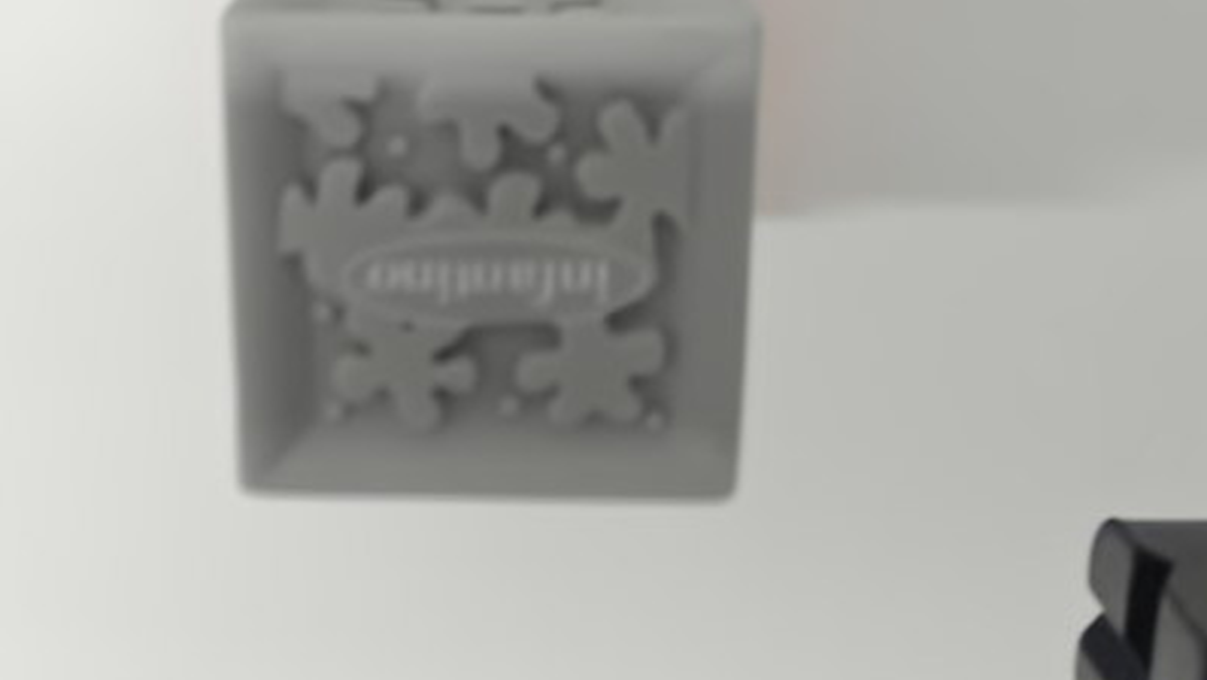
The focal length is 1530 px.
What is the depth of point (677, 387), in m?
0.16
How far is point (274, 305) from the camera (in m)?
0.16
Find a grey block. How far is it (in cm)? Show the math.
Position in the image: (492, 129)
Opposite edges: (231, 210), (749, 219)
Size in the image = √((749 − 231)² + (219 − 210)²) = 518 px
True size ≈ 5.3 cm
Depth = focal length × true size ÷ size in the image = 1530 × 5.3 ÷ 518 = 15.7 cm
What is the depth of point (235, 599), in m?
0.29
